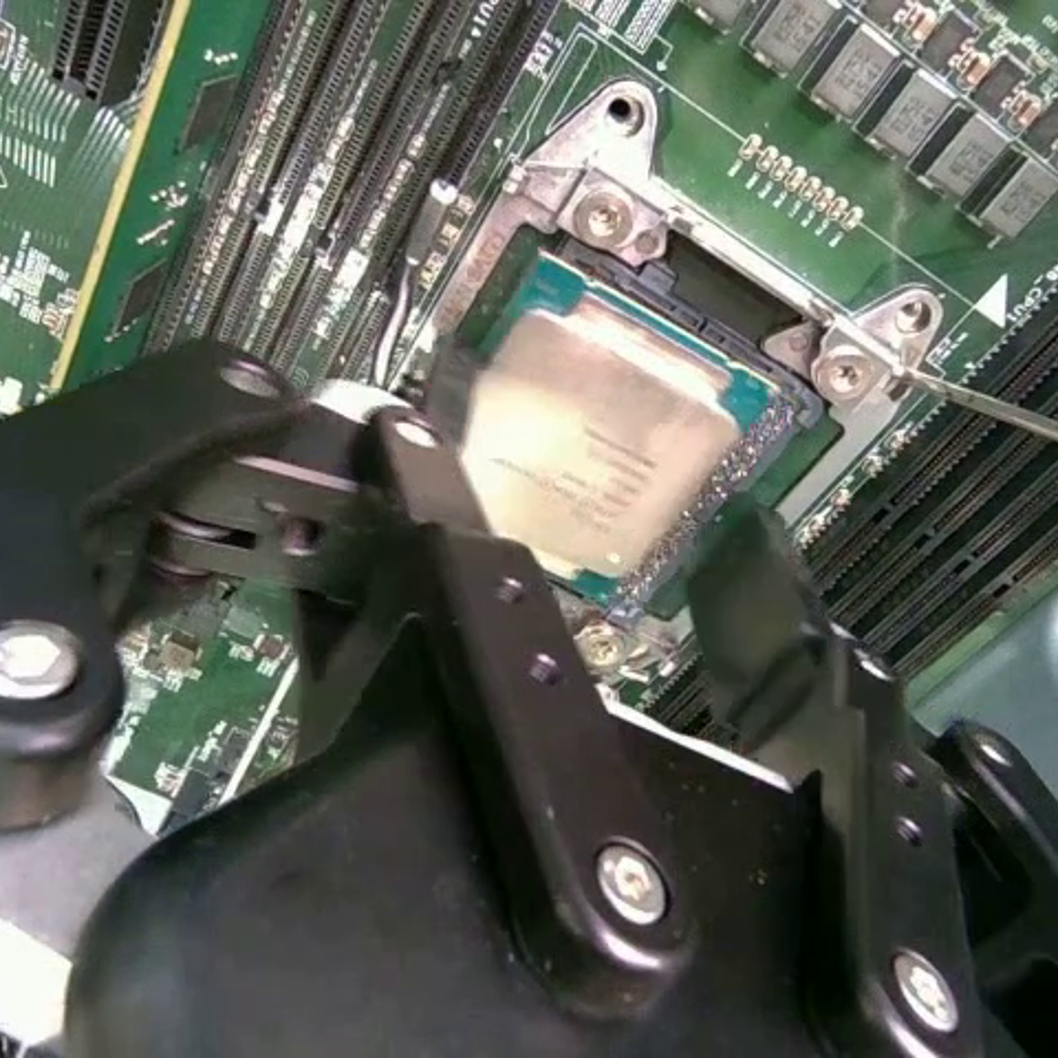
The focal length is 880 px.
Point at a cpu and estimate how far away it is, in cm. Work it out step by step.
Location: (616, 452)
Edge pixels: (480, 367), (715, 508)
Apparent span = sqrt((715 - 480)^2 + (508 - 367)^2) = 274 px
Physical span: about 4.8 cm
Distance from the camera = focal length * physical span / apparent span = 880 * 4.8 / 274 = 15.4 cm
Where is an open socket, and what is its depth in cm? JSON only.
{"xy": [594, 210], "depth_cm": 12.7}
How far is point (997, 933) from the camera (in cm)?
9.5
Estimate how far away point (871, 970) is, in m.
0.066
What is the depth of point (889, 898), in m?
0.075
